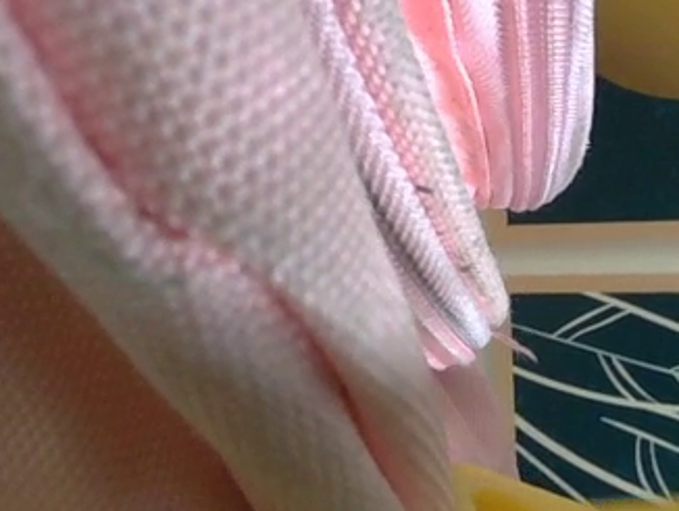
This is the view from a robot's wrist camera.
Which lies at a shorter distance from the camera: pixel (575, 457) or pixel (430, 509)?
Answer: pixel (430, 509)
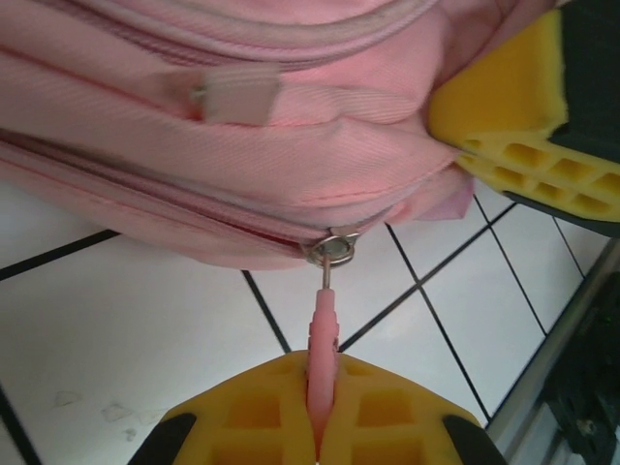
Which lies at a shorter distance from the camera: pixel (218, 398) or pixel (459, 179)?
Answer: pixel (218, 398)
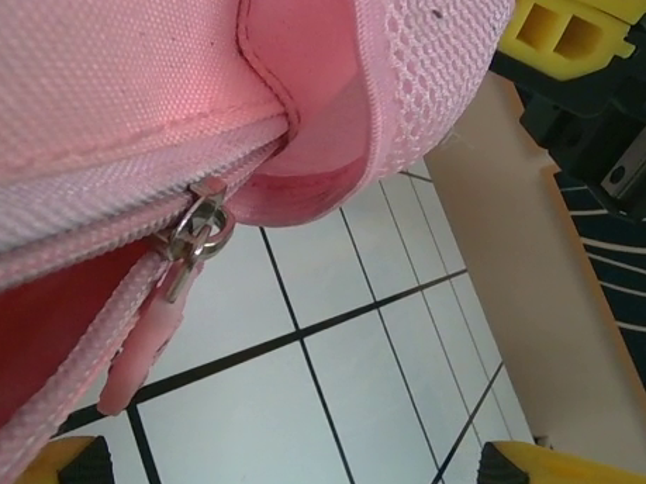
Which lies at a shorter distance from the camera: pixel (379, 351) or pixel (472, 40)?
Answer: pixel (472, 40)
